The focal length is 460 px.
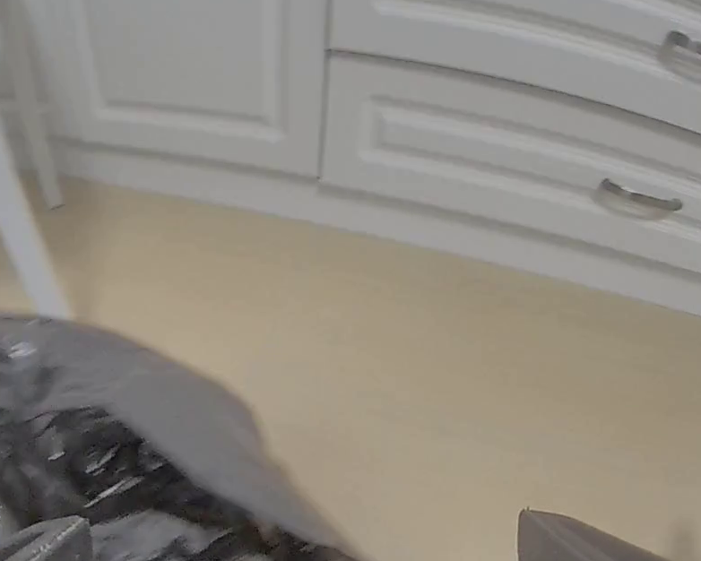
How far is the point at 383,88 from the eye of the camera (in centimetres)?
51.4

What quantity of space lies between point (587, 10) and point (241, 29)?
14.73 inches

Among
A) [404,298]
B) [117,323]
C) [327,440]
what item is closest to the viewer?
[327,440]

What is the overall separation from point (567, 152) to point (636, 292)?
0.256 metres

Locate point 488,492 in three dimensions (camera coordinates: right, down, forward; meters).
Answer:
(0.137, 0.201, 0.417)

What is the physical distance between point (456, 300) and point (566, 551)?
53.4cm

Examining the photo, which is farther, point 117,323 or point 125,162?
point 125,162

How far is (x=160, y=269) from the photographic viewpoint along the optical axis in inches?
23.12

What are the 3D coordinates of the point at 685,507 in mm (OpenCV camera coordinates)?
(365, 237, 412)

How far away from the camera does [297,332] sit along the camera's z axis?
1.753 ft

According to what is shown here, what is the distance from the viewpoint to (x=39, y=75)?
0.578 metres

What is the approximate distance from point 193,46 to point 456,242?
1.434 feet

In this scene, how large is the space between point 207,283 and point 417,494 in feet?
1.169

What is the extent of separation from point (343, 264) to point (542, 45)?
359 mm

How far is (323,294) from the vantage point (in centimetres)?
58.5

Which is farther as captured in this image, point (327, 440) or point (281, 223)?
point (281, 223)

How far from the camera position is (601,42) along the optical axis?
0.416 metres

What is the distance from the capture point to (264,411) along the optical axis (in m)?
0.458

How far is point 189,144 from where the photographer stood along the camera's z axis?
2.048 feet

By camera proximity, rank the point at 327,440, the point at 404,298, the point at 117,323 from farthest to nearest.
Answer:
the point at 404,298
the point at 117,323
the point at 327,440

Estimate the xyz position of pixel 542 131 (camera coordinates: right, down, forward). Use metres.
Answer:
(0.222, -0.169, 0.505)

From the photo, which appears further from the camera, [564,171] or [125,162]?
[125,162]

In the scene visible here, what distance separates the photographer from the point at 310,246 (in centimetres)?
64.9
